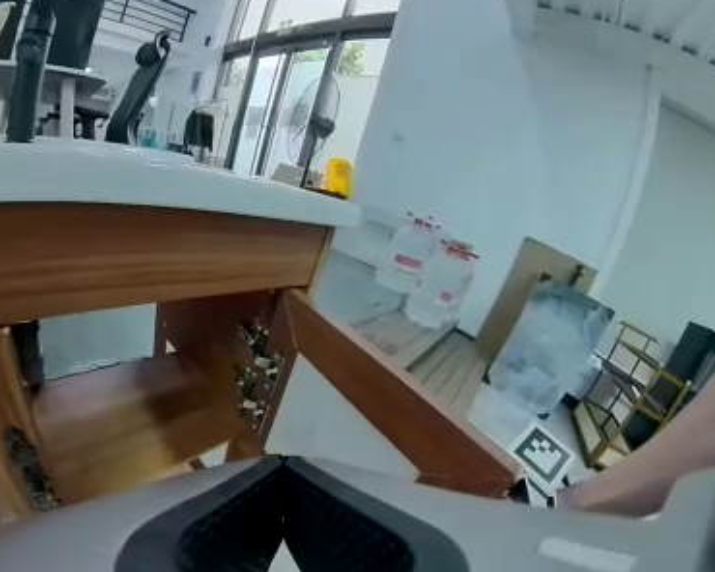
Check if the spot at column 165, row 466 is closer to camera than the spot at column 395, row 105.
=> Yes.
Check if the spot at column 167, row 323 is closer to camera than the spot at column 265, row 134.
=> Yes.
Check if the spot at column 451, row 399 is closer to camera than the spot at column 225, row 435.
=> No.
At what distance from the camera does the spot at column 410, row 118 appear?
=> About 2.58 m from the camera.
